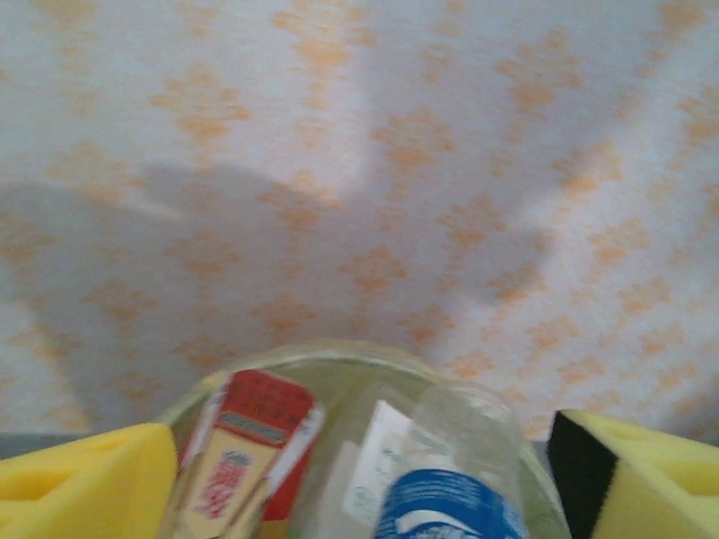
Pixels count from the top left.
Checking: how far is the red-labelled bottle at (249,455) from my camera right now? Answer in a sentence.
The depth of the red-labelled bottle at (249,455) is 21.6 cm.
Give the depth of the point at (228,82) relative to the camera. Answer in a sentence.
The point at (228,82) appears at a camera distance of 27.3 cm.
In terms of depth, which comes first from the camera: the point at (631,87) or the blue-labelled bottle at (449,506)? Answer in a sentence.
Looking at the point at (631,87) and the blue-labelled bottle at (449,506), what sits nearer the lens is the blue-labelled bottle at (449,506).
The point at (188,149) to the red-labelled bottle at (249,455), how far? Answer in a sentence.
From the point at (188,149) to the red-labelled bottle at (249,455) it is 20.1 cm.
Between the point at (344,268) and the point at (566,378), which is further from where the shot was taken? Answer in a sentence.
Of the point at (566,378) and the point at (344,268), the more remote from the camera is the point at (566,378).
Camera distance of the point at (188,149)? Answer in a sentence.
The scene depth at the point at (188,149) is 29.9 cm.
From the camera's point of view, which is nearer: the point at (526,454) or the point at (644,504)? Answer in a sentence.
In this photo, of the point at (526,454) and the point at (644,504), the one closer to the camera is the point at (644,504).
